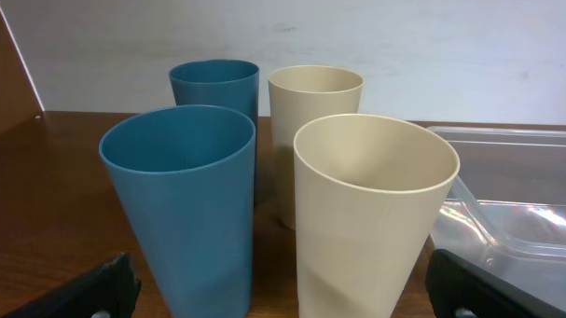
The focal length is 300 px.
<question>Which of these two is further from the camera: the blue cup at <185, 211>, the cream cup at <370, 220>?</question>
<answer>The blue cup.</answer>
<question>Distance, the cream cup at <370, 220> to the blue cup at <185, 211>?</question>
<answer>9.5 cm.</answer>
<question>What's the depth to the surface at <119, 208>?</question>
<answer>38.1 cm.</answer>
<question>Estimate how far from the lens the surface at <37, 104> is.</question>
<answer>65.9 cm.</answer>
